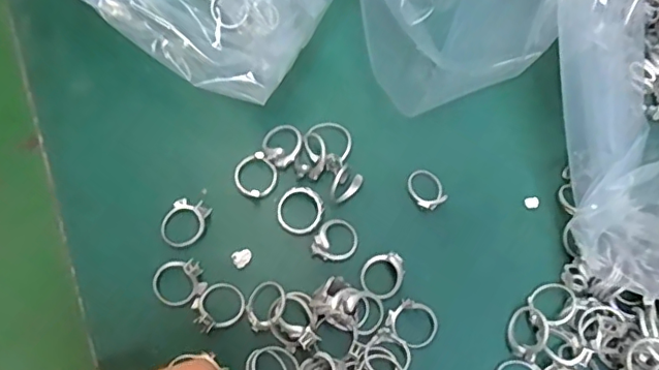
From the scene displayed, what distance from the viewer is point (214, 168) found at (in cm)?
28.3

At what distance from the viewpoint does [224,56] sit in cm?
26.6

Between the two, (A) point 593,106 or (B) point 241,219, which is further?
(B) point 241,219

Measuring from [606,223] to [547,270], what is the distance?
35mm

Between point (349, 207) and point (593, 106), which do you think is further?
point (349, 207)

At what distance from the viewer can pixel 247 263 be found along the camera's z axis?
0.894ft

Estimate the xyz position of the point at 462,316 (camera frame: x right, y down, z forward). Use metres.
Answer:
(0.064, 0.063, 0.278)

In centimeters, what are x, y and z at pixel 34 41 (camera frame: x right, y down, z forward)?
(-15.2, -7.4, 29.7)

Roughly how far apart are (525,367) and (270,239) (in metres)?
0.133

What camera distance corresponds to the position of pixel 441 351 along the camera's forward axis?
273mm

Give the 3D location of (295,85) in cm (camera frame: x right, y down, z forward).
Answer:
(-1.7, -5.1, 29.7)

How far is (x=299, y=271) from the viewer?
275 millimetres

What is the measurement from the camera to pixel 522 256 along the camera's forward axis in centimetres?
28.2

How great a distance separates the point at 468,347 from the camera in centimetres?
27.2

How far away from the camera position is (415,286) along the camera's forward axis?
284 mm

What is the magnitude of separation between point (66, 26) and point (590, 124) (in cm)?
26.0

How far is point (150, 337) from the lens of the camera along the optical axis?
26.5 centimetres

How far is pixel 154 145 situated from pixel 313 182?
81 millimetres

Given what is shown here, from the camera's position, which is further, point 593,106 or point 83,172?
point 83,172

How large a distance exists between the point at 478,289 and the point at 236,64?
15.8 cm
